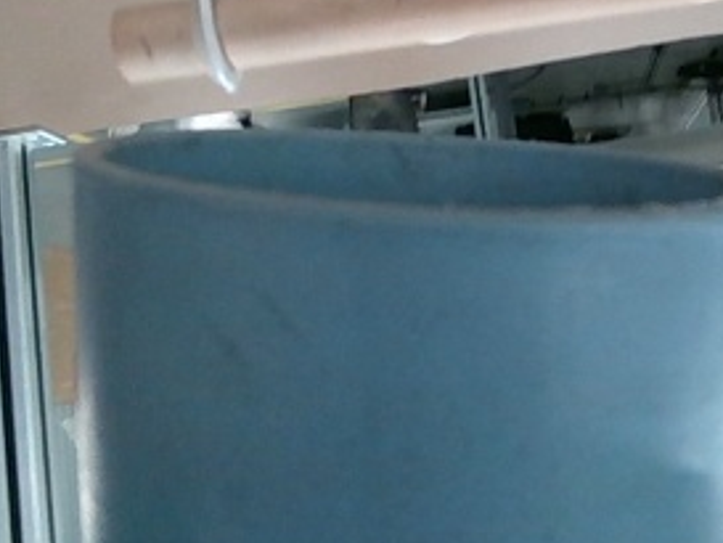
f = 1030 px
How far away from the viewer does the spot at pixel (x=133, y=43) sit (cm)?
17.9 cm
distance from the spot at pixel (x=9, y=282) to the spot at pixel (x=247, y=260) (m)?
0.866 m
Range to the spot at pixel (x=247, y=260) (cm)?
8.4 cm
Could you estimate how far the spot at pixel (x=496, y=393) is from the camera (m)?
0.084 m
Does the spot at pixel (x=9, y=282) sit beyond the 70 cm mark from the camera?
yes
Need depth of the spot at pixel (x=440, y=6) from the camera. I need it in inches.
6.7 in
